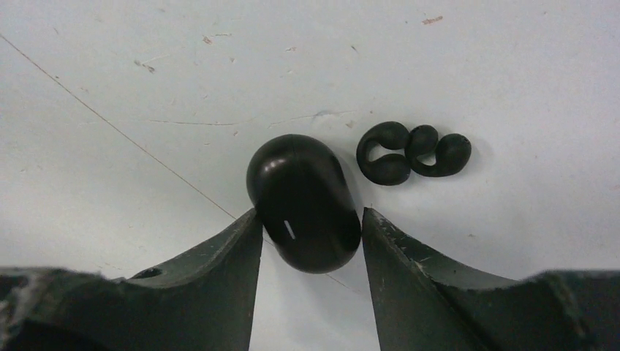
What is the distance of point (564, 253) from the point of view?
17.0 centimetres

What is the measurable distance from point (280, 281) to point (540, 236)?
14.1 cm

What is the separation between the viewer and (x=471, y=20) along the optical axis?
0.383ft

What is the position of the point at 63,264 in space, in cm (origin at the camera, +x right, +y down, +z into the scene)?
(-12.9, 4.5, 16.1)

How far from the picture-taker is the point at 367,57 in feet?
0.399

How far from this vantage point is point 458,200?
6.00 inches

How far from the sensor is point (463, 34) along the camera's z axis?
4.68 inches

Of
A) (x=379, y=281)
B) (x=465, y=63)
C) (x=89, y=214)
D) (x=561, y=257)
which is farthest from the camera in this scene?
(x=561, y=257)

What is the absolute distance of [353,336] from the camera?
19.4cm

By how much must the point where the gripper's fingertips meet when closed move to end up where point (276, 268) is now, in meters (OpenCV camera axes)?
(-0.019, 0.031, 0.018)

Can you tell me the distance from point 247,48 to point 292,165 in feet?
0.156

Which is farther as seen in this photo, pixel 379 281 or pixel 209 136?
pixel 209 136

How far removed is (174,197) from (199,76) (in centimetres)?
5.8

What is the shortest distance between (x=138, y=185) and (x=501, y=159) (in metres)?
0.166

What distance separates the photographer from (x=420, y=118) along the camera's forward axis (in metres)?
0.133

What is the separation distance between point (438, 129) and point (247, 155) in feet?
0.275

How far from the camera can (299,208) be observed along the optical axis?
0.127m

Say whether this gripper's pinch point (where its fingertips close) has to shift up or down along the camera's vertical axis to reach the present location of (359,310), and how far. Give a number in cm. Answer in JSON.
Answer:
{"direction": "down", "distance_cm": 6.1}

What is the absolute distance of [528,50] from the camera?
12.2 cm

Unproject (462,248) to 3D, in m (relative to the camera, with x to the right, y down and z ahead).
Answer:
(0.079, 0.038, 0.166)

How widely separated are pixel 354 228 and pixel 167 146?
0.089 meters

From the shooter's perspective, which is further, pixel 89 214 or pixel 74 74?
pixel 89 214

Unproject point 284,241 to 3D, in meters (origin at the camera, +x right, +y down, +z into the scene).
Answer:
(-0.012, 0.028, 0.134)

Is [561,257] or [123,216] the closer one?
[123,216]

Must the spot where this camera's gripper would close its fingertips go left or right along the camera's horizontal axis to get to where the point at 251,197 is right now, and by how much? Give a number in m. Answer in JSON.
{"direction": "left", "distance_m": 0.025}

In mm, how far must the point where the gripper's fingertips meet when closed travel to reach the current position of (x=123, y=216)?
90

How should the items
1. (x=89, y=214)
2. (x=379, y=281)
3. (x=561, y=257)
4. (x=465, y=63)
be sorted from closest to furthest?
1. (x=379, y=281)
2. (x=465, y=63)
3. (x=89, y=214)
4. (x=561, y=257)
